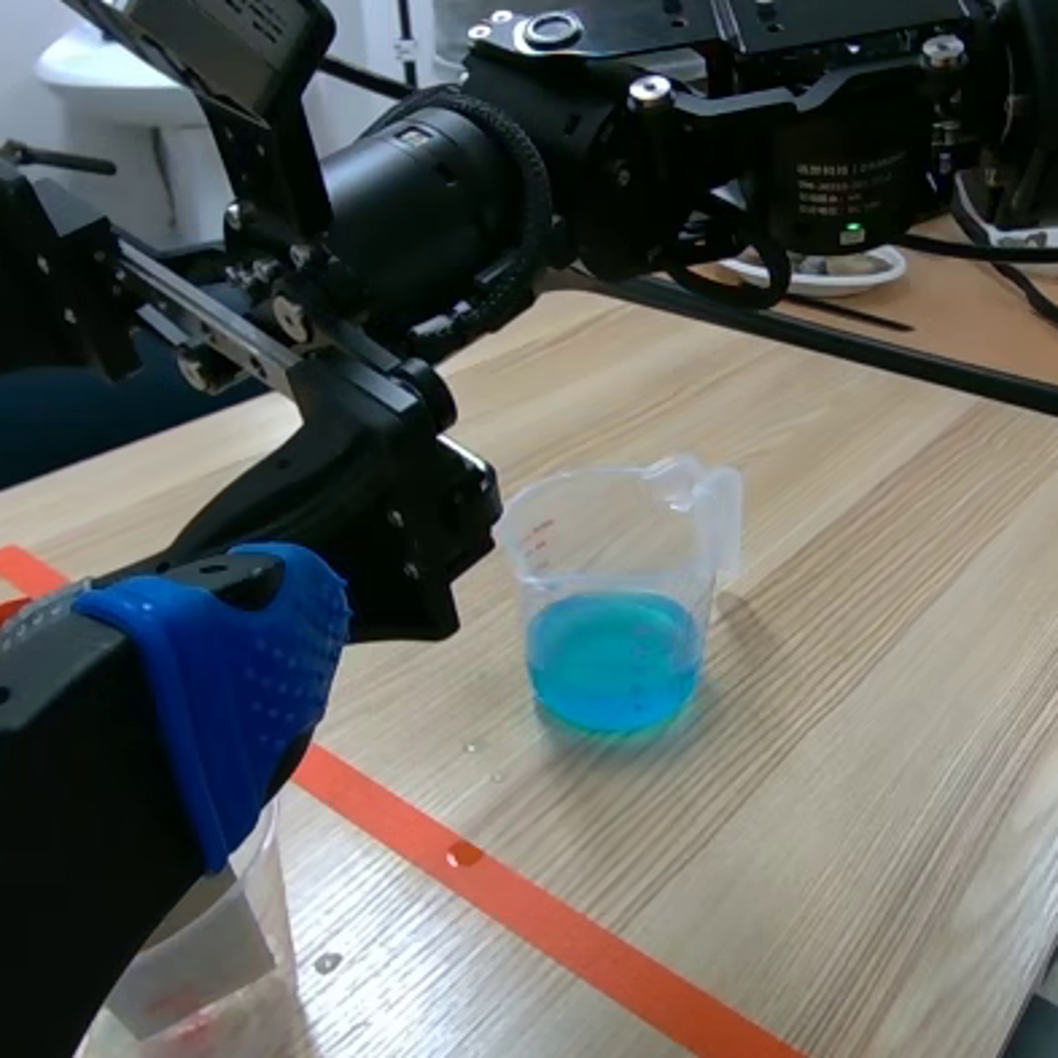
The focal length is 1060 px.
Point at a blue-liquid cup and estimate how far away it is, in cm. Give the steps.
Position in the image: (604, 660)
Edge pixels: (613, 469), (651, 724)
Apparent span = √((651 − 613)² + (724 − 469)²) = 258 px
Actual span ≈ 11.2 cm
Depth = focal length × actual span ÷ apparent span = 1060 × 11.2 ÷ 258 = 46.0 cm
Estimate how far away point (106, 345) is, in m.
0.29
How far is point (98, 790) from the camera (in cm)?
7.6
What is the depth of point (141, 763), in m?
0.08
